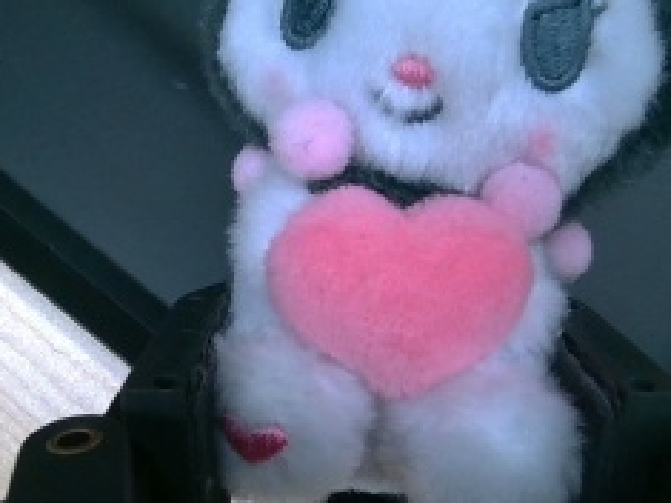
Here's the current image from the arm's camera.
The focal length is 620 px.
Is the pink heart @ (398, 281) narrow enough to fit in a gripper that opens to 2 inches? Yes.
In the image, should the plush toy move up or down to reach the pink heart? Down.
